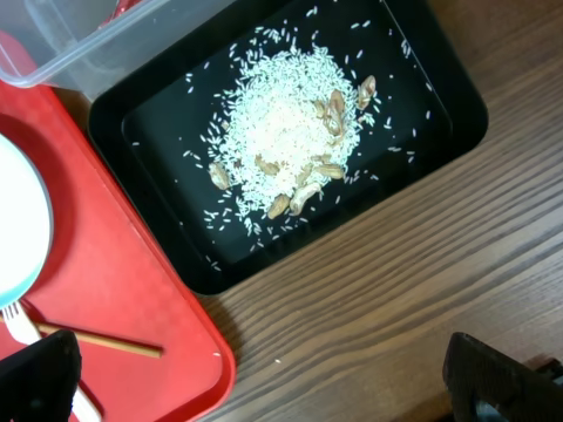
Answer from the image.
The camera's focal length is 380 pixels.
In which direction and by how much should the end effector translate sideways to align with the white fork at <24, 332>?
left 0.232 metres

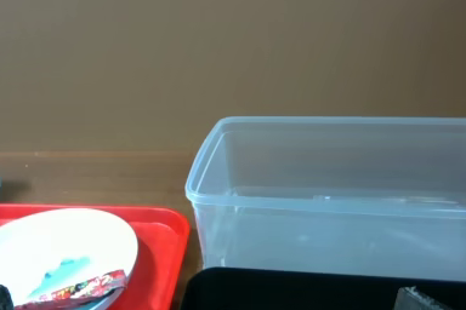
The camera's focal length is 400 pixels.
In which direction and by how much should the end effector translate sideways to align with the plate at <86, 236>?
left 0.127 metres

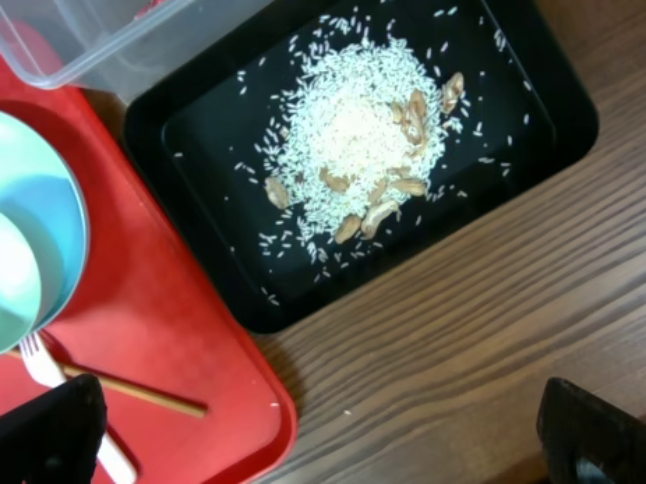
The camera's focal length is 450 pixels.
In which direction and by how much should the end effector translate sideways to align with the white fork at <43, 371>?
left 0.229 metres

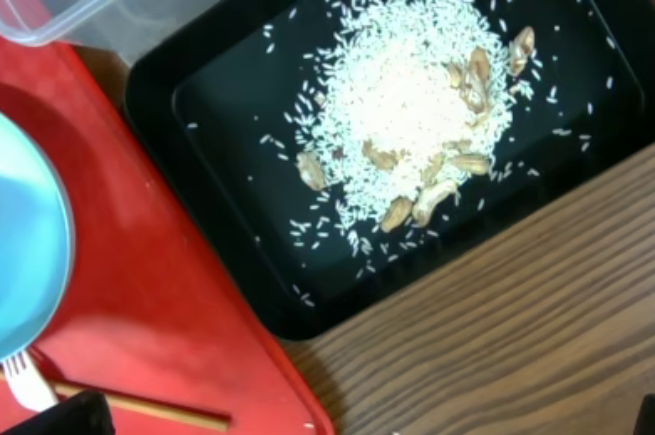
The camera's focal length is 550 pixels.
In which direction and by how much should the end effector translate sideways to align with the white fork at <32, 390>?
left 0.232 metres

